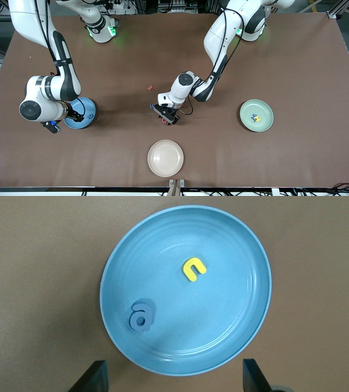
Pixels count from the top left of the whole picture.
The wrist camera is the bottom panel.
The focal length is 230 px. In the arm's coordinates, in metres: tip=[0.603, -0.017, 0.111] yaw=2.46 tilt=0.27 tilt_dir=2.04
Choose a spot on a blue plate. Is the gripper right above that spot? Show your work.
Blue plate: at (237, 331)
Spot straight below the gripper: (157, 310)
Gap right in the picture ≈ 0.101 m
Gap up in the picture ≈ -0.038 m
Picture right, in the arm's axes = (cos(yaw), sin(yaw)) = (cos(2.46), sin(2.46)) = (-0.777, 0.630)
Picture up, in the arm's axes = (-sin(yaw), cos(yaw)) = (-0.630, -0.777)
Move = gap right × picture right + gap up × picture up = 0.101 × (-0.777, 0.630) + (-0.038) × (-0.630, -0.777) = (-0.055, 0.093) m
Goal = tip + move = (0.603, -0.017) + (-0.055, 0.093) = (0.548, 0.076) m
Distance to move = √((-0.055)² + 0.093²) = 0.108 m
Lined up (within 0.02 m)? 0.108 ≥ 0.02, so no
